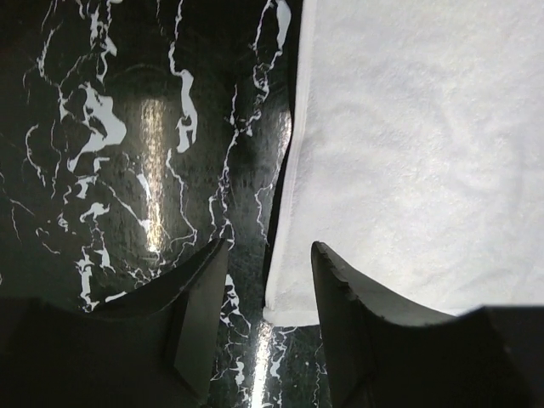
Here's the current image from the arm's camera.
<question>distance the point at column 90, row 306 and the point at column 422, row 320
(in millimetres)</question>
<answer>Roughly 269 mm</answer>
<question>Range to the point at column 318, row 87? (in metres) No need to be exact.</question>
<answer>Roughly 0.22 m</answer>
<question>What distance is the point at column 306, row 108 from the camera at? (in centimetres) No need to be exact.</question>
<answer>Roughly 23 cm</answer>
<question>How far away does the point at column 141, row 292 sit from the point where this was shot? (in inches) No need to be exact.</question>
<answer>Roughly 3 in</answer>
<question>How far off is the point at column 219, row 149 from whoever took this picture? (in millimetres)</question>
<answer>Roughly 229 mm</answer>
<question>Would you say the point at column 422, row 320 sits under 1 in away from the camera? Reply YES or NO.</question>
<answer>NO</answer>
